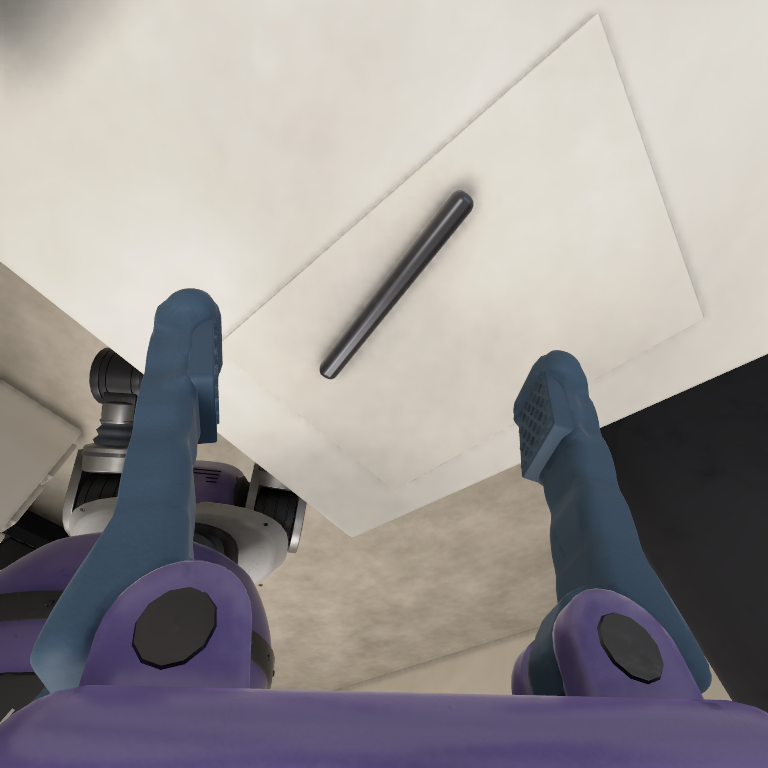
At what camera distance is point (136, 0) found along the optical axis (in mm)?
192

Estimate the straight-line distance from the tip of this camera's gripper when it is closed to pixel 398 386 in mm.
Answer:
194

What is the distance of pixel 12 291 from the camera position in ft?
3.500

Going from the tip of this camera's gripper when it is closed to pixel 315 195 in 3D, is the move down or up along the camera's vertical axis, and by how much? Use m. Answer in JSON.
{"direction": "up", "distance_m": 0.106}

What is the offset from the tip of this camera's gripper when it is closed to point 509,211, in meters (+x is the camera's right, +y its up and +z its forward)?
(0.080, 0.100, 0.117)

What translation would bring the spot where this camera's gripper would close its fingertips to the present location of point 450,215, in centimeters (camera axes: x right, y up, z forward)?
(4.1, 9.1, 10.3)

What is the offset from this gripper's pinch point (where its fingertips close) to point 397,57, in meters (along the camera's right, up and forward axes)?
(0.008, 0.161, 0.073)

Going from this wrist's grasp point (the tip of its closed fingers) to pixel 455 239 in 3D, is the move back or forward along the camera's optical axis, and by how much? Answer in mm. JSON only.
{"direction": "forward", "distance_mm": 126}

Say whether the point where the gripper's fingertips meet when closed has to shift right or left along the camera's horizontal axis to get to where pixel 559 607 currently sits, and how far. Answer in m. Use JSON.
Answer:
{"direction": "right", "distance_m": 0.032}

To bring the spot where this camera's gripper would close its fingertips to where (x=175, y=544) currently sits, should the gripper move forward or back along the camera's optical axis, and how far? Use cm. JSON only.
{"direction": "back", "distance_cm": 7.4}

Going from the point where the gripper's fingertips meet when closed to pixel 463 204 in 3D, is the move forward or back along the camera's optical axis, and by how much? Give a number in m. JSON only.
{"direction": "forward", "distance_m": 0.100}

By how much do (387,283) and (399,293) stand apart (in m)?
0.010

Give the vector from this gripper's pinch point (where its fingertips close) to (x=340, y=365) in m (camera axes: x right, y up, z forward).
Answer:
(-0.031, 0.005, 0.162)

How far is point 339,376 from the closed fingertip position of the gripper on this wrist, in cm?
18.8

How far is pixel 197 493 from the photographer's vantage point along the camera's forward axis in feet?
2.505

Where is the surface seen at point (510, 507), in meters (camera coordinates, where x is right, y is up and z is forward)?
(0.539, -0.526, 1.708)

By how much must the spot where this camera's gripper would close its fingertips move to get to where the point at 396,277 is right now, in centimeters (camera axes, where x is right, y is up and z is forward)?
(0.9, 6.0, 12.5)

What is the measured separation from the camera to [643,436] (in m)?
0.465

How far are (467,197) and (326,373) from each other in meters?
0.152
